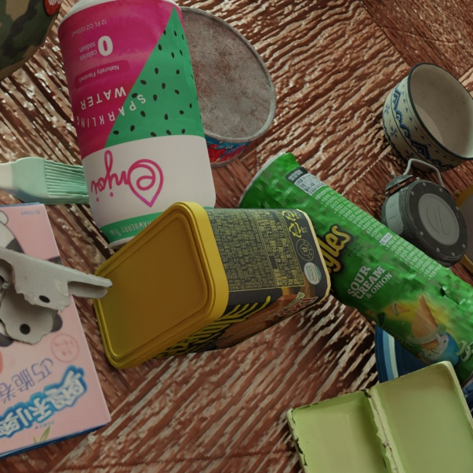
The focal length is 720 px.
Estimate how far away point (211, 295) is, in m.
0.44
